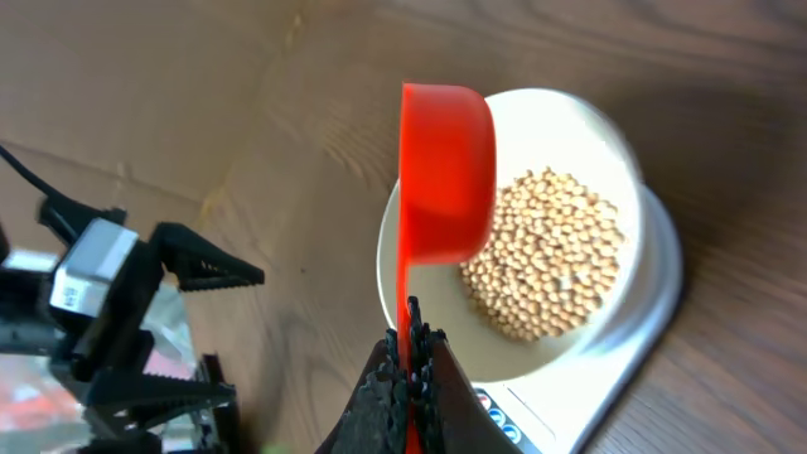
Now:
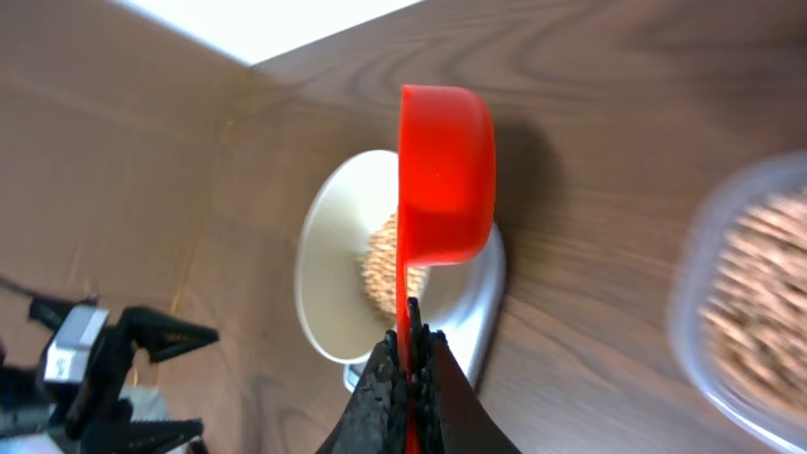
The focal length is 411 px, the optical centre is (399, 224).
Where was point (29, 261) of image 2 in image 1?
[63, 128]
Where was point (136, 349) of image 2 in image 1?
[164, 273]
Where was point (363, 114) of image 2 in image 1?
[481, 36]
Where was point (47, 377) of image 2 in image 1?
[53, 303]
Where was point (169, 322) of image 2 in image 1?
[207, 249]
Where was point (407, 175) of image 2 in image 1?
moved
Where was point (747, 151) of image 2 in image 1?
out of view
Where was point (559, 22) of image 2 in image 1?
out of view
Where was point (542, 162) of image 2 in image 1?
[781, 159]
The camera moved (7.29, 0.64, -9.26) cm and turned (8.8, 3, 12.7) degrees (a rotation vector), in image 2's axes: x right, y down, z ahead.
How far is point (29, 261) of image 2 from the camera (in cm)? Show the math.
Match in image 1: (63, 128)
Lens distortion: small
Without the rotation = (63, 128) rotated by (-8.8, -3, -12.7) degrees = (23, 270)
Disparity in y = 270 - 261 = 9 px, too small to triangulate
Estimated depth: about 79.5 cm
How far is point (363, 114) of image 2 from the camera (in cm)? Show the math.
Match in image 1: (481, 36)
Lens distortion: small
Without the rotation = (481, 36) rotated by (-8.8, -3, -12.7) degrees = (421, 98)
Disparity in x = 421 - 363 = 58 px
Pixels from centre = 421 - 399 = 22 px
Depth = (focal length * move right - pixels from centre * move ahead) / disparity = (411 * 7.29 - 22 * (-9.26)) / 58 = (2996.19 - (-203.72)) / 58 = 3199.91 / 58 = 55.2 cm
